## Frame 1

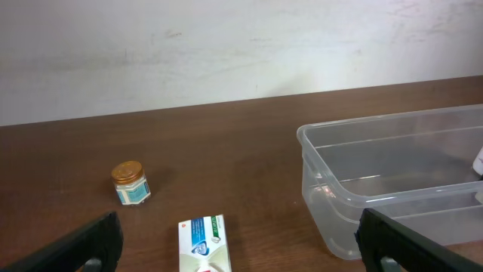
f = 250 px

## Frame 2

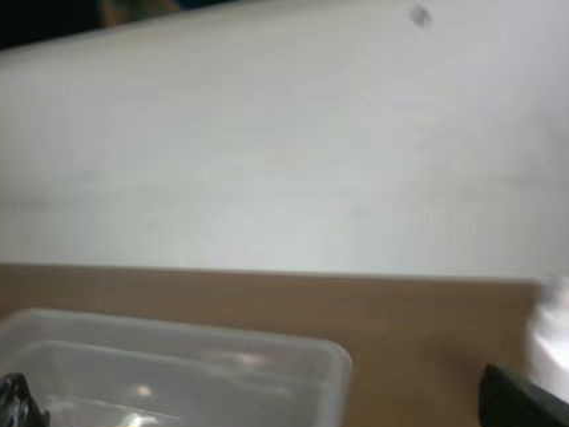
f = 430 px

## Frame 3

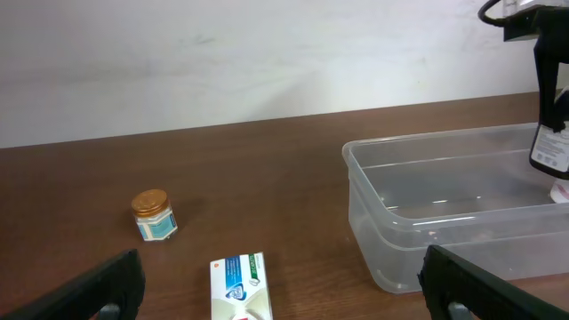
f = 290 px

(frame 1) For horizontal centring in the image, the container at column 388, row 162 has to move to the left.
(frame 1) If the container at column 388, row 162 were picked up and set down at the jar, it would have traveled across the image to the left.
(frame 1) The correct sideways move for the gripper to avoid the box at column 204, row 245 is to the right.
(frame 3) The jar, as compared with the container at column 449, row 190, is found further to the left in the image.
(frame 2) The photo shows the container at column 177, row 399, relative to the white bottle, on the left.
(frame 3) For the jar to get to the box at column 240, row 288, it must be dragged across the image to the right.
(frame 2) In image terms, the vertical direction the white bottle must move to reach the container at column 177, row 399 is down.
